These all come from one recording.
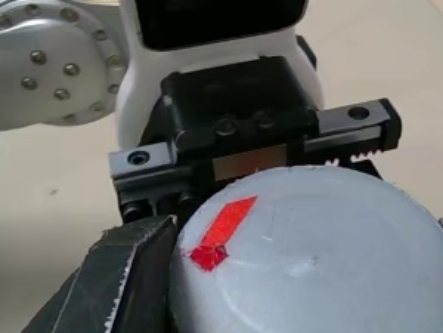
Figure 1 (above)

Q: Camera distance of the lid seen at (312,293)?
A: 8.5cm.
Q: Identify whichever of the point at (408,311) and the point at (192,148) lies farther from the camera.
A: The point at (192,148).
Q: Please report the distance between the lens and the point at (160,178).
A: 14.7cm.
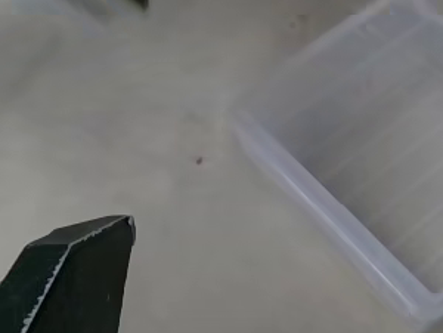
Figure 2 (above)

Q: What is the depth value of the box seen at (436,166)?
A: 22.9cm.
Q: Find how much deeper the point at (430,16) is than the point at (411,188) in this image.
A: 4.8cm.
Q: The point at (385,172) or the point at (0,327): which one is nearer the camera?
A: The point at (0,327).
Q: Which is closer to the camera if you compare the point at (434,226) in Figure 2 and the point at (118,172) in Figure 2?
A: The point at (434,226) in Figure 2.
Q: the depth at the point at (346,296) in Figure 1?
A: 8.5cm.
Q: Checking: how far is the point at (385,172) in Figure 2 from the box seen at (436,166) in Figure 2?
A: 2.0cm.
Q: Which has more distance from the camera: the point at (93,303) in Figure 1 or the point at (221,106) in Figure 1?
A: The point at (221,106) in Figure 1.
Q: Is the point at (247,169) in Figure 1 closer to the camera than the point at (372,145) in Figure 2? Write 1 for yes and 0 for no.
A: 1
